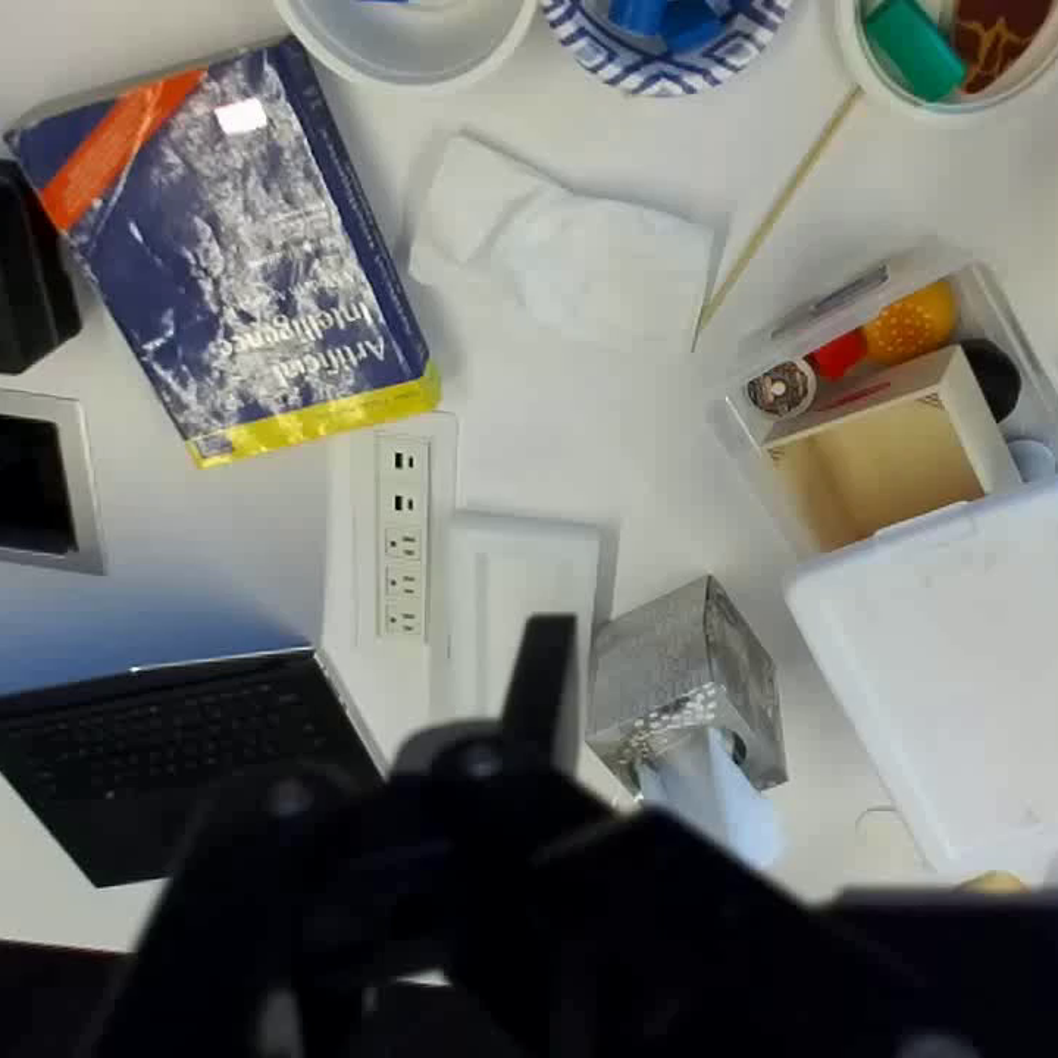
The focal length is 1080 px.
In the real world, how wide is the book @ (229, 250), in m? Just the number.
0.186
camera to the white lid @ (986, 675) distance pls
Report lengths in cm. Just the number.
73.8
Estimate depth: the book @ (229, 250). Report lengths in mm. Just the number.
674
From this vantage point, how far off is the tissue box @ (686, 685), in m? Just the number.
0.744
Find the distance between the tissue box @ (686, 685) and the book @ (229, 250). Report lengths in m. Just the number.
0.408
